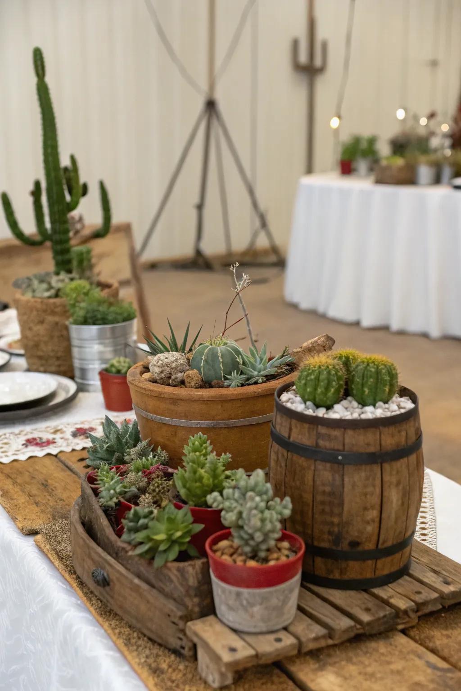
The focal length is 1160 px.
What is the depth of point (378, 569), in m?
1.28
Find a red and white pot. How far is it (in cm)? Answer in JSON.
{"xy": [256, 588], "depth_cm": 118.1}
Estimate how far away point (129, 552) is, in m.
1.27
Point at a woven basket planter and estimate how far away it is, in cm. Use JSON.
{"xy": [49, 332], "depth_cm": 209.3}
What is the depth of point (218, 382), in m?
1.50
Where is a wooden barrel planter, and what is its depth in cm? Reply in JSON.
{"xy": [350, 492], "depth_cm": 125.4}
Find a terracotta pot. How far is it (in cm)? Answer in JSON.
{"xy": [206, 416], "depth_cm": 147.8}
